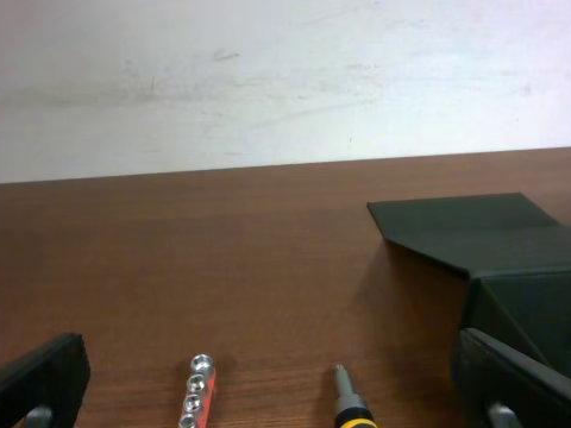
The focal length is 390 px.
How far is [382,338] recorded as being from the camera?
31.7cm

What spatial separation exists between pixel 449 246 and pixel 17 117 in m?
0.617

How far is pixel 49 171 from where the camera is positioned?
608mm

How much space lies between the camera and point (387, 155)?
64.0 cm

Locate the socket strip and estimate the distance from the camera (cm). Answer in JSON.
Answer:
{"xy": [198, 386], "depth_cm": 25.6}

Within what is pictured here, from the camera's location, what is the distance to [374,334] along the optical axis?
319 millimetres

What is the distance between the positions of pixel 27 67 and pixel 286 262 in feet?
1.528

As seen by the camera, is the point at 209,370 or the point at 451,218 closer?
the point at 209,370

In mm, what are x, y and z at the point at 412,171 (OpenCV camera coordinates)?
(192, -64, 592)

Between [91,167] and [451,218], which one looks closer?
[451,218]

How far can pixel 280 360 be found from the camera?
0.300 m

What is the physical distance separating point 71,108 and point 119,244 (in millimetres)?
259

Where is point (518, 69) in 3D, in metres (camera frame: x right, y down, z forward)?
(0.349, -0.217, 0.586)

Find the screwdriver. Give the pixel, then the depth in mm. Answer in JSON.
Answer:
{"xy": [349, 408], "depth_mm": 239}

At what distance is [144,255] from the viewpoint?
42.5cm

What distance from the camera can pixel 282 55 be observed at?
55.2 centimetres

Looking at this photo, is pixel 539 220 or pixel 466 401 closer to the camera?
pixel 466 401

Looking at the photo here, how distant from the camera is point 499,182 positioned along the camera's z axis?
54.9 cm

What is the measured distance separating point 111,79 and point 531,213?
1.930 feet
